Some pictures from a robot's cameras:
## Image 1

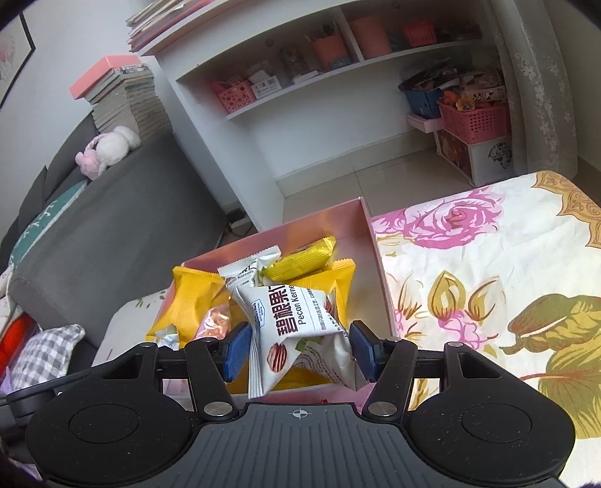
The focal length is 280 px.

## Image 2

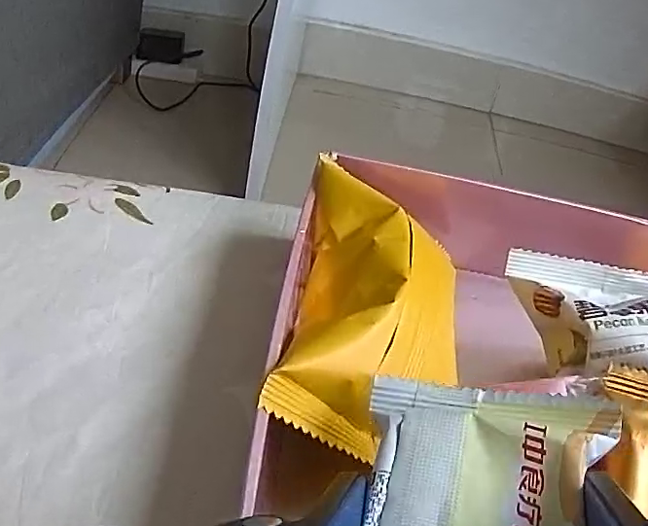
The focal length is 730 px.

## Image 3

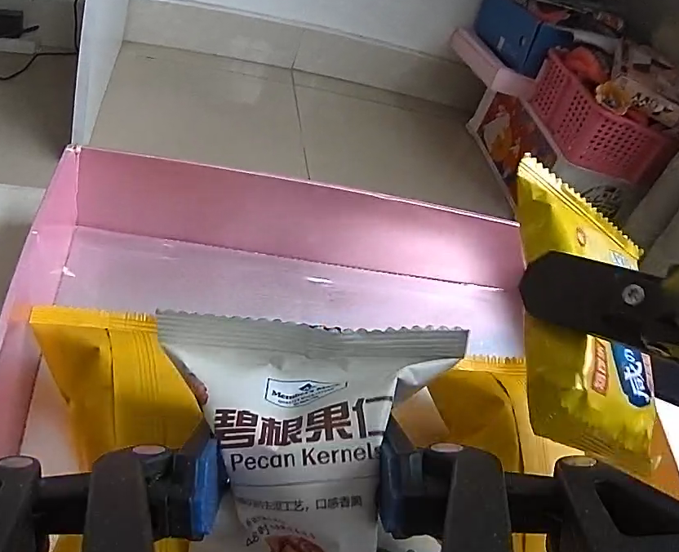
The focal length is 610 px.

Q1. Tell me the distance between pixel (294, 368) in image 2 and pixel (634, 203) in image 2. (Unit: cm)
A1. Just about 97.3 centimetres.

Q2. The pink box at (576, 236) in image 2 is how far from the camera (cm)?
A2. Around 28.9 centimetres.

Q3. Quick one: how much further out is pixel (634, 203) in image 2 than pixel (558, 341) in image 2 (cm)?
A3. Roughly 79.0 centimetres farther from the camera.

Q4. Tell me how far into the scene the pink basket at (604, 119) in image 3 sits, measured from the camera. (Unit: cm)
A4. It's 79.0 centimetres away.

